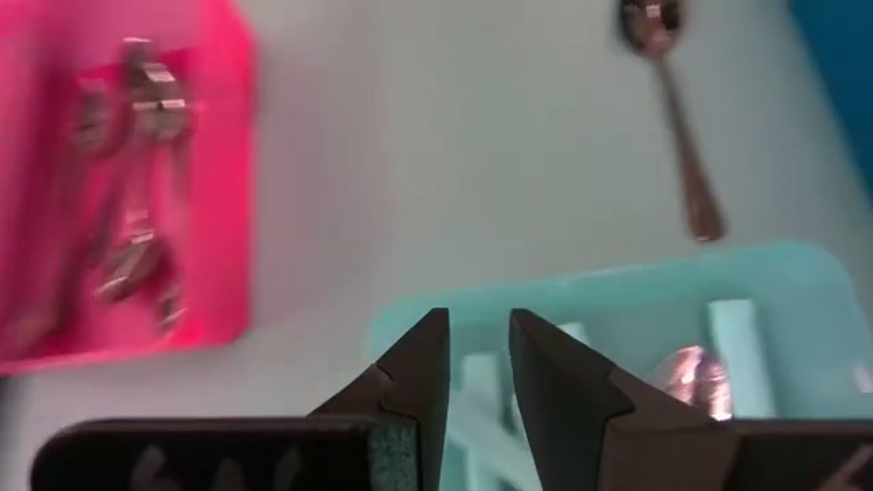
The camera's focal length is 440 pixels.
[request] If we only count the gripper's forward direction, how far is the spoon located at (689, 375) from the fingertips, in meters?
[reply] The spoon located at (689, 375): 0.089 meters.
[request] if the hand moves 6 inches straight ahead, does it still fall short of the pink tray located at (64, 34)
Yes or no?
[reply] yes
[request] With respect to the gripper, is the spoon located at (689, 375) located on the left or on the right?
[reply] Confirmed: right.
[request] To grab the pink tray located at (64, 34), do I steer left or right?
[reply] I'd say left.
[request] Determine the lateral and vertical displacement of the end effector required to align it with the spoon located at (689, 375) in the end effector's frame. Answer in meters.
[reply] In the gripper frame, pointing the fingers straight at the spoon located at (689, 375) calls for a shift of 0.114 meters right and 0.079 meters down.
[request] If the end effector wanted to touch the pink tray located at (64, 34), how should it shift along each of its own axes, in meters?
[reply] It's 0.287 meters left, 0.094 meters up and 0.258 meters forward in the gripper's frame.
